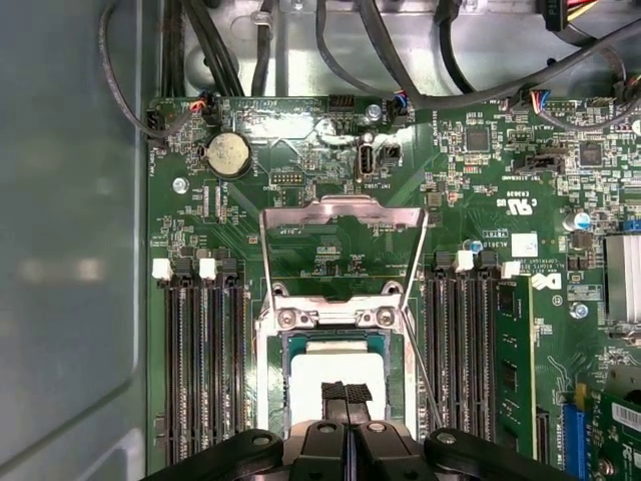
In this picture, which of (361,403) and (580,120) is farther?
(580,120)

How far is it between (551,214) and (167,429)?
213 mm

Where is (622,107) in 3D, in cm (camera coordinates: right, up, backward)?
(15.4, 7.0, -19.9)

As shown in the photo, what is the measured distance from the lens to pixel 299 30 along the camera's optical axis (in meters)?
0.211

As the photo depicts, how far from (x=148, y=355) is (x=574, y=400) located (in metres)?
0.207

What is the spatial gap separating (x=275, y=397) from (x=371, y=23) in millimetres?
163

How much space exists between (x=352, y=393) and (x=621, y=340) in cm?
14.6

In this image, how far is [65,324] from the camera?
131 millimetres

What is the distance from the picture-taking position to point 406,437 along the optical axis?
10.9cm

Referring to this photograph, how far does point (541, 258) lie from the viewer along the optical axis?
19.5cm

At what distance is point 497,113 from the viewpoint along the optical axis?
198 millimetres

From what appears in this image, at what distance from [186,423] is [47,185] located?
122mm

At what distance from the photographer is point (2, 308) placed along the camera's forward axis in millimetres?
104

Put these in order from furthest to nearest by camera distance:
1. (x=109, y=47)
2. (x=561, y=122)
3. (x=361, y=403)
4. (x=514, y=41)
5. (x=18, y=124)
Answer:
1. (x=514, y=41)
2. (x=561, y=122)
3. (x=109, y=47)
4. (x=361, y=403)
5. (x=18, y=124)

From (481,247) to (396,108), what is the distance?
0.250 feet

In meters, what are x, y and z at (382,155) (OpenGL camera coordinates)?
(0.029, 0.042, -0.187)

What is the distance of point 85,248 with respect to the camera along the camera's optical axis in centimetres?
14.4

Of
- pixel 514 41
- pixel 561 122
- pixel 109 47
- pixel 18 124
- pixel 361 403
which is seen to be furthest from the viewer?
pixel 514 41

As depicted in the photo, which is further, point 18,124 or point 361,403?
point 361,403

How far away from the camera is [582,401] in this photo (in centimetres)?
18.3

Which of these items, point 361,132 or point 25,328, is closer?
point 25,328

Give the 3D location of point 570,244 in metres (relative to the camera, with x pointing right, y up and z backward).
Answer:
(0.125, 0.001, -0.196)

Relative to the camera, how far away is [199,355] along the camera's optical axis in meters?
0.186
